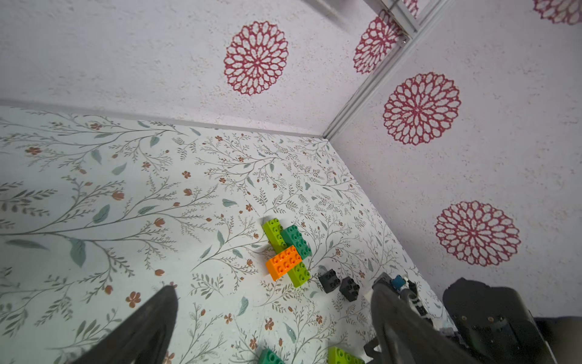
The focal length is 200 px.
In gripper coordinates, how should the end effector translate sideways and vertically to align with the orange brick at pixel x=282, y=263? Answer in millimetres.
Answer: Move the gripper 9mm right and 195mm down.
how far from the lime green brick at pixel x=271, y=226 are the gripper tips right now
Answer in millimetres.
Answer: The gap is 322mm.
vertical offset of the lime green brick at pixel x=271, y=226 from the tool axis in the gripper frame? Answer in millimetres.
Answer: Move 178mm down.
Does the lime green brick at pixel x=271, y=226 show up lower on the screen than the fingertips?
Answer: No.
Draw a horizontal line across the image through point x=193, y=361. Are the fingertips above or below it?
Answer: The fingertips appear above point x=193, y=361 in the image.
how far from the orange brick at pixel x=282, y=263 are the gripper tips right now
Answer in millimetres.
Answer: The gap is 275mm.
